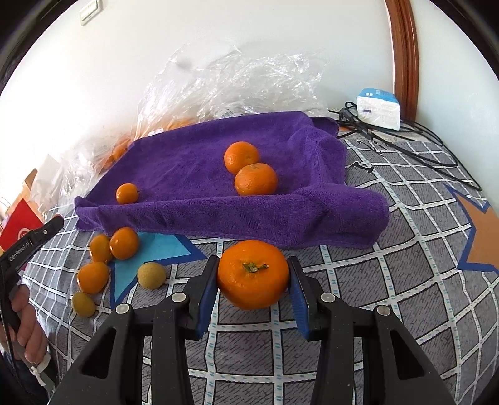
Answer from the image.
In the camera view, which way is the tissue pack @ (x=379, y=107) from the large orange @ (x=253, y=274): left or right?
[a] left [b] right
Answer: [b]
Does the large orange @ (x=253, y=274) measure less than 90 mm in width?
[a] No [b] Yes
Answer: [b]
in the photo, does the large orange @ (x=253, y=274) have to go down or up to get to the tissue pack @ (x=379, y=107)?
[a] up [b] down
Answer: [a]
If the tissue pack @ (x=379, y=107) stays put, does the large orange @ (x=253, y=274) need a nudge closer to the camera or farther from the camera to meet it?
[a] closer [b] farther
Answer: [b]
